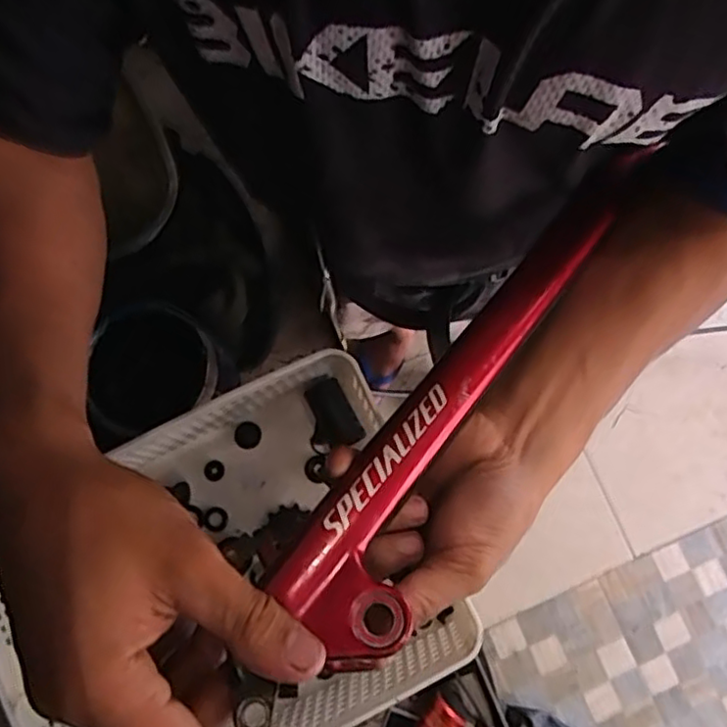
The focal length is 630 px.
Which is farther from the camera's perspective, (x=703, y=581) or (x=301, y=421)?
(x=703, y=581)

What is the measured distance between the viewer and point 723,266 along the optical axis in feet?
1.231

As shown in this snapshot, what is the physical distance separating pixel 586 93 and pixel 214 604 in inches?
9.76

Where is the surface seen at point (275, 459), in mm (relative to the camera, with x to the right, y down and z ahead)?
(-75, 82, 544)

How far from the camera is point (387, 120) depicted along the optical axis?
1.008 ft

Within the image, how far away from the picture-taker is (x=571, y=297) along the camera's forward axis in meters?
0.370

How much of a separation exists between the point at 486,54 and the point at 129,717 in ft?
0.900

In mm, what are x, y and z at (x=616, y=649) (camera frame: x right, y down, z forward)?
(544, 613, 1362)

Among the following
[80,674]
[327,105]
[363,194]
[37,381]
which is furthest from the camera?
[363,194]

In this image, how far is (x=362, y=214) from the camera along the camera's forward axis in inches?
16.25

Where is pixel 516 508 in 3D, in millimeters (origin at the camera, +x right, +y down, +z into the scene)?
(74, 70, 308)

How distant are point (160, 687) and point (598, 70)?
0.278m

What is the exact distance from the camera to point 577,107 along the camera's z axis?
268 mm

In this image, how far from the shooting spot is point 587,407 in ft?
1.133

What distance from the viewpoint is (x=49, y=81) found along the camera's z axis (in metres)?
0.317

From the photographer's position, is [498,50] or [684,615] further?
[684,615]

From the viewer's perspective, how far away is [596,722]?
1.336 meters

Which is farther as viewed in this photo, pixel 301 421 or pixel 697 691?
pixel 697 691

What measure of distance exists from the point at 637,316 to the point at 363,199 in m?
0.175

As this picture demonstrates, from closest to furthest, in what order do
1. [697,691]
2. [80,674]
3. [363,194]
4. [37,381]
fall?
[80,674]
[37,381]
[363,194]
[697,691]

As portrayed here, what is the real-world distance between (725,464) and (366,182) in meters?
1.417

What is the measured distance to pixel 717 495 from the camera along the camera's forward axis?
1440 millimetres

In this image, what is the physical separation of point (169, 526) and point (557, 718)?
4.437ft
